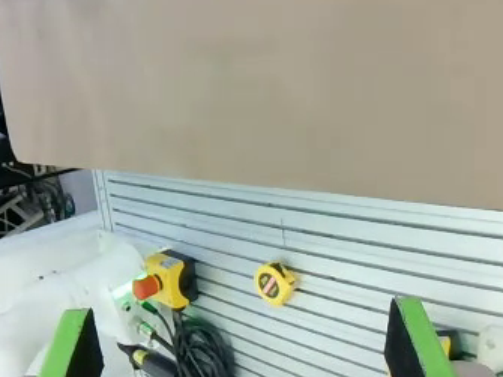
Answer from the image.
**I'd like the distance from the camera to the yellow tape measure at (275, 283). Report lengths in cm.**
75.8 cm

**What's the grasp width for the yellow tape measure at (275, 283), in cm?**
6.0 cm

